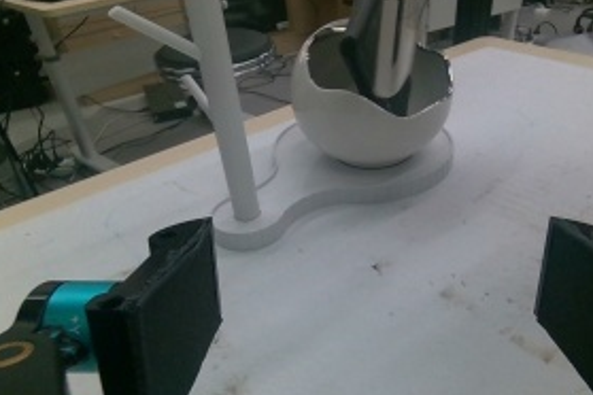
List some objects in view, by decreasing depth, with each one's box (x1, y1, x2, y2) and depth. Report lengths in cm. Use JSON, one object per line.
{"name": "round black stool", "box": [153, 28, 274, 83], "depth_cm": 119.1}
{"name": "white silver bowl", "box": [291, 23, 453, 168], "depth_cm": 35.1}

